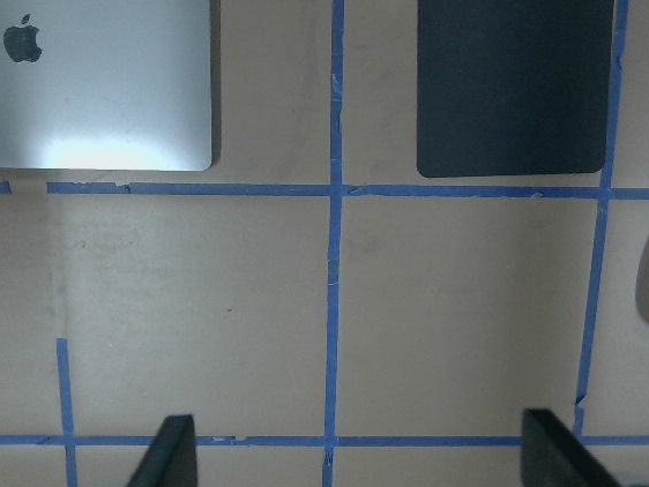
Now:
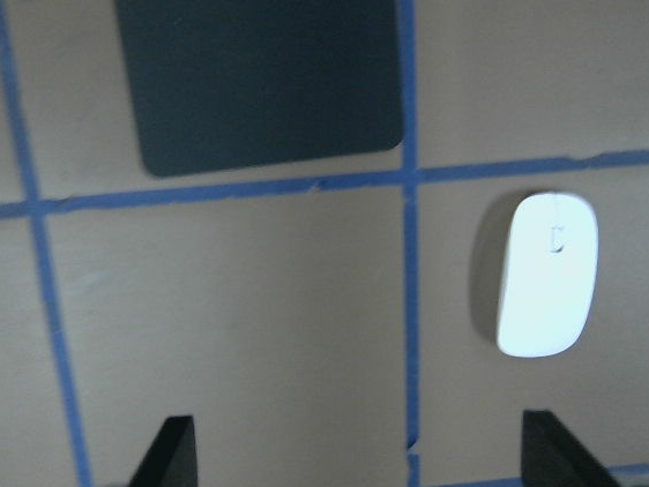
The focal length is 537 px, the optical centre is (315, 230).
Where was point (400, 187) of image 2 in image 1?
[596, 200]
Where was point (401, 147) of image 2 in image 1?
[601, 171]
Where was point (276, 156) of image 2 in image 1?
[512, 169]
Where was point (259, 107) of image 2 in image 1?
[506, 134]
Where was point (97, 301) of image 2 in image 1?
[365, 264]
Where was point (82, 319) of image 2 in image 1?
[352, 276]
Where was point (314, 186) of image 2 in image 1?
[536, 193]
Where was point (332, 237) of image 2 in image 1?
[542, 232]
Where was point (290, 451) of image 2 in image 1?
[486, 397]
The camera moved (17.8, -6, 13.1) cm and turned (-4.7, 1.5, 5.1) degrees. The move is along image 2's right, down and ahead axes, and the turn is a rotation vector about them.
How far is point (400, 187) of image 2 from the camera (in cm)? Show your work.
Same point in image 1: (596, 200)
Lens distortion: small
With the camera's turn undone = (596, 200) rotated by (4.7, -1.5, -5.1) degrees = (575, 132)
Parallax in x = 575 - 400 = 175 px
Pixels from centre = 575 - 315 = 260 px
Depth = (focal length * move right - pixels from centre * move ahead) / parallax = (537 * 17.8 - 260 * 13.1) / 175 = (9558.6 - 3406) / 175 = 6152.6 / 175 = 35.2 cm
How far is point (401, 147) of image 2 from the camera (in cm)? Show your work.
Same point in image 1: (601, 171)
Lens distortion: small
With the camera's turn undone = (601, 171) rotated by (4.7, -1.5, -5.1) degrees = (579, 102)
Parallax in x = 579 - 401 = 178 px
Pixels from centre = 579 - 315 = 264 px
Depth = (focal length * move right - pixels from centre * move ahead) / parallax = (537 * 17.8 - 264 * 13.1) / 178 = (9558.6 - 3458.4) / 178 = 6100.2 / 178 = 34.3 cm
